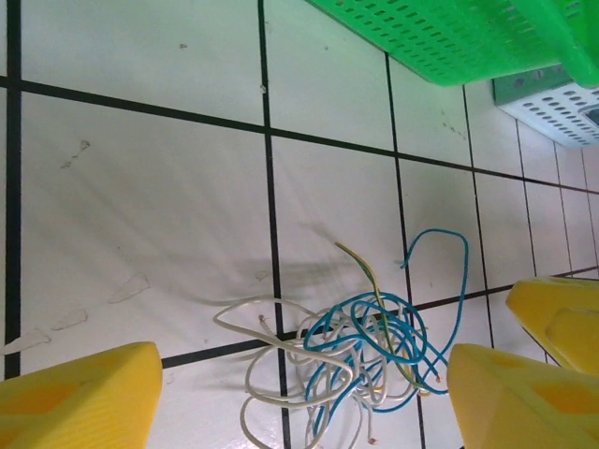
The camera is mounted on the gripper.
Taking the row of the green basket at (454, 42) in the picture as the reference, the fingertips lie below it.
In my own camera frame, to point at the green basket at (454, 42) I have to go up.
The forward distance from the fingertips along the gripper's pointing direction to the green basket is 166 millimetres.
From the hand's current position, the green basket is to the right.
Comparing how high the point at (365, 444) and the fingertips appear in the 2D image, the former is lower.
